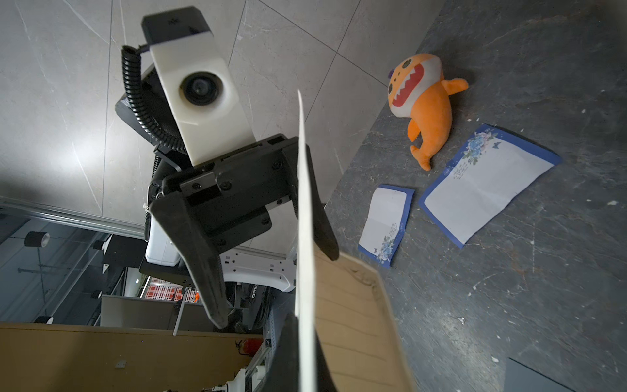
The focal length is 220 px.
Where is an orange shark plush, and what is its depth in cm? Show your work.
Location: (419, 90)
Opposite edges: (388, 96), (451, 121)
Size in the image = √((451 - 388)² + (121 - 96)²) = 68 px
Real size ≈ 14.2 cm
Distance from the camera = focal length · real size / size in the image = 220 · 14.2 / 68 = 45.9 cm
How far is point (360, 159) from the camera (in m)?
0.677
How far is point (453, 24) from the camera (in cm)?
48.9
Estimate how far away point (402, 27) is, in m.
0.596
